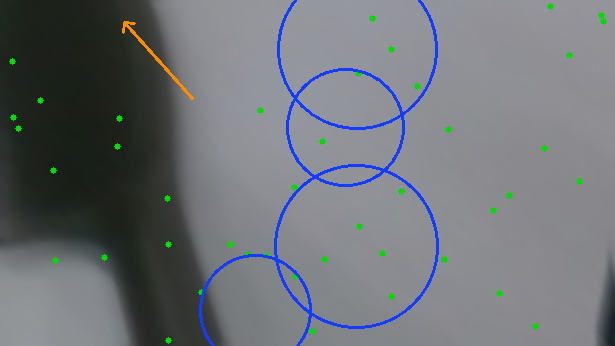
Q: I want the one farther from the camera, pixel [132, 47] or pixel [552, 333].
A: As for pixel [132, 47] and pixel [552, 333], the farther away is pixel [132, 47].
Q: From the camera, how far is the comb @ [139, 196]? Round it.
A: The comb @ [139, 196] lies at roughly 7 inches from the camera.
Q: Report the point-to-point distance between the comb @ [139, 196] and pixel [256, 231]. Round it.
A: Measured in 3D, the distance from the comb @ [139, 196] to pixel [256, 231] is 1 inch.
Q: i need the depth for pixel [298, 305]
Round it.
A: By my estimate, pixel [298, 305] is 7 inches from the camera.
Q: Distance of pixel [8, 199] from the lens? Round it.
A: By my estimate, pixel [8, 199] is 7 inches from the camera.
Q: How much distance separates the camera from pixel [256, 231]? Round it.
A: Pixel [256, 231] sits 7 inches from the camera.
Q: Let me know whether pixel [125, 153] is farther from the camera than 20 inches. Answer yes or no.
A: No
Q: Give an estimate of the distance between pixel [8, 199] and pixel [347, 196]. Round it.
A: The 3D distance between pixel [8, 199] and pixel [347, 196] comes to 3 inches.
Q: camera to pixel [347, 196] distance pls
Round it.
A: The depth of pixel [347, 196] is 7 inches.
